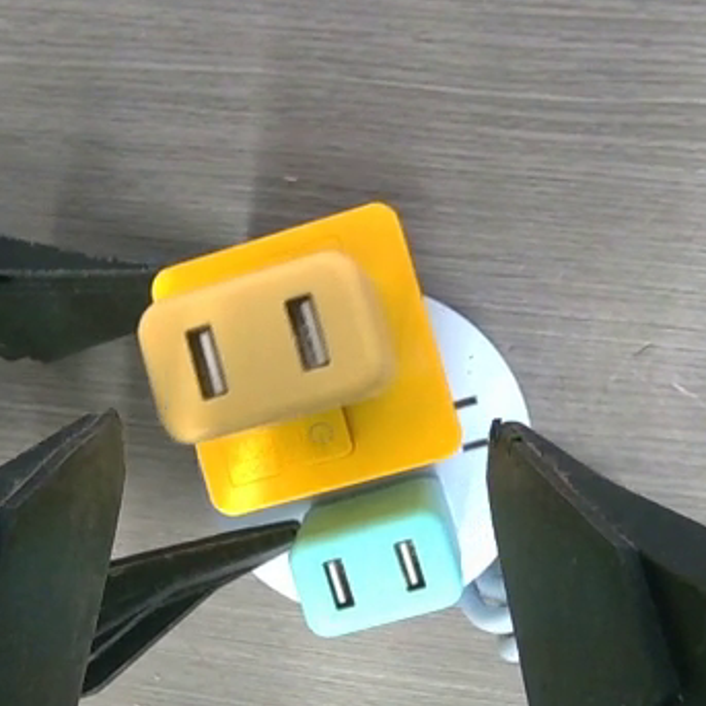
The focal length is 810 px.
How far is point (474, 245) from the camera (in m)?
0.258
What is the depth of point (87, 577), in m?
0.127
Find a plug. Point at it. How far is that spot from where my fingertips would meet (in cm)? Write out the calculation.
Where the fingertips would meet: at (300, 440), depth ≈ 14.9 cm
Plug: at (375, 554), depth ≈ 19.5 cm
Forward = object depth − fingertip depth = 19.5 − 14.9 = 4.6 cm
Right of the fingertips ≈ 1.7 cm
Down from the fingertips ≈ 3.3 cm
Total distance = √(forward² + right² + down²) = √(4.6² + 1.7² + 3.3²) = 5.9 cm
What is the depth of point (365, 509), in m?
0.200
